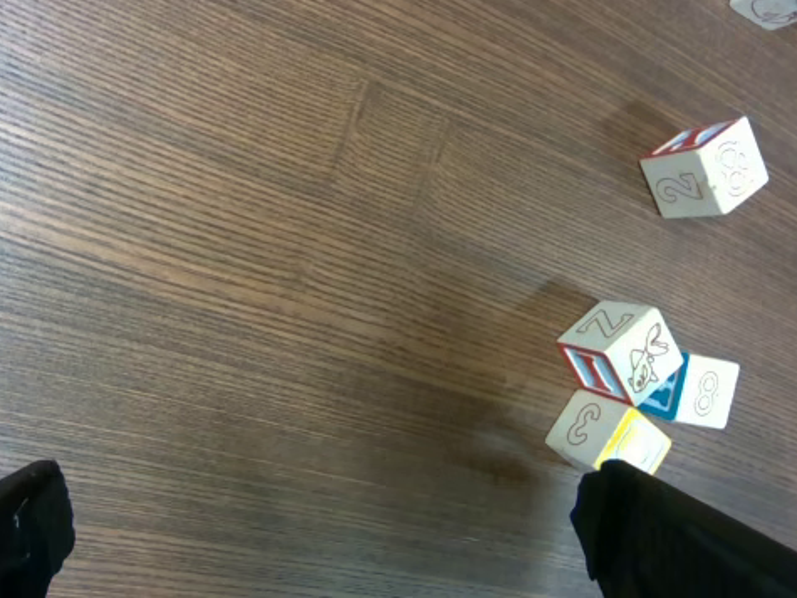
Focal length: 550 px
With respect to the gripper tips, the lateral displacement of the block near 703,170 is fifteen centimetres to the right.
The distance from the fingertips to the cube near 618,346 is sixteen centimetres.
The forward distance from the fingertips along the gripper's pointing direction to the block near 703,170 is fifteen centimetres.
